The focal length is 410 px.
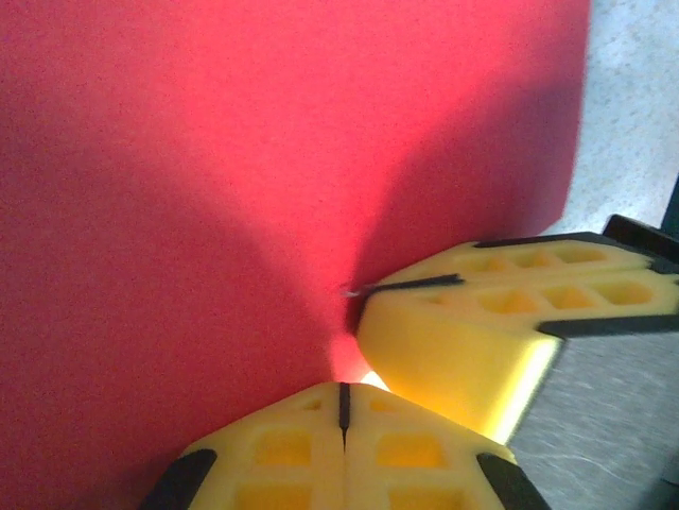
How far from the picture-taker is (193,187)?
0.198 feet

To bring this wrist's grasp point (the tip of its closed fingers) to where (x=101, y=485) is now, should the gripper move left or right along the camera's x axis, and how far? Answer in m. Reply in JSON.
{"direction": "left", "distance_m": 0.038}

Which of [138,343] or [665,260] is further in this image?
[665,260]

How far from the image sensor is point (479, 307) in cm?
8.1

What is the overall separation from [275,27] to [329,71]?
1.3 cm

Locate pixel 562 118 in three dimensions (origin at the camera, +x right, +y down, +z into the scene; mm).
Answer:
(83, -51, 153)

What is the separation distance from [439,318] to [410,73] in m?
0.051

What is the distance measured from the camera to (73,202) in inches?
1.98

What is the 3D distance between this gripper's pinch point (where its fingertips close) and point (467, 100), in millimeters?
80

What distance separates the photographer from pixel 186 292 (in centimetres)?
6.4

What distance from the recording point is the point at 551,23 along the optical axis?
12.3 cm

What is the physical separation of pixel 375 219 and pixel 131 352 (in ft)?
0.178

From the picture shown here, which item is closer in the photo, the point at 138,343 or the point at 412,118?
the point at 138,343

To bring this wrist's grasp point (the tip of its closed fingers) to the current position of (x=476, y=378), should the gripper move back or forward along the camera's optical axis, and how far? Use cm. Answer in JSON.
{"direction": "back", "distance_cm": 1.8}

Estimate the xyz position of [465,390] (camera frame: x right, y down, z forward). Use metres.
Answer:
(0.023, 0.025, 0.076)

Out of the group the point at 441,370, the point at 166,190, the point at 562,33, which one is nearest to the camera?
the point at 166,190

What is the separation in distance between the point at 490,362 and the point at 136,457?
0.062 metres

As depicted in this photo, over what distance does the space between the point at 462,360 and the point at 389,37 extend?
0.206ft

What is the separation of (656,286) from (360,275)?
0.197 ft

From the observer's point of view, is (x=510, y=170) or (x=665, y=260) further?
(x=510, y=170)

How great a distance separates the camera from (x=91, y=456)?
0.061 metres

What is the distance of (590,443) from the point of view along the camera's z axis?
74 mm

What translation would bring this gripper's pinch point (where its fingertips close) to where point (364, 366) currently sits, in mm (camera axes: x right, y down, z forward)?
(5, -6, 13)

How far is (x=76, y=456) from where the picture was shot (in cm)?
6.0

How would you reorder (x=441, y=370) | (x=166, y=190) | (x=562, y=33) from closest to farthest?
(x=166, y=190)
(x=441, y=370)
(x=562, y=33)

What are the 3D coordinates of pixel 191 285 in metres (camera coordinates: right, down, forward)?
(-0.023, 0.005, 0.065)

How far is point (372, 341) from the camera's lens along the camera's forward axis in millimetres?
91
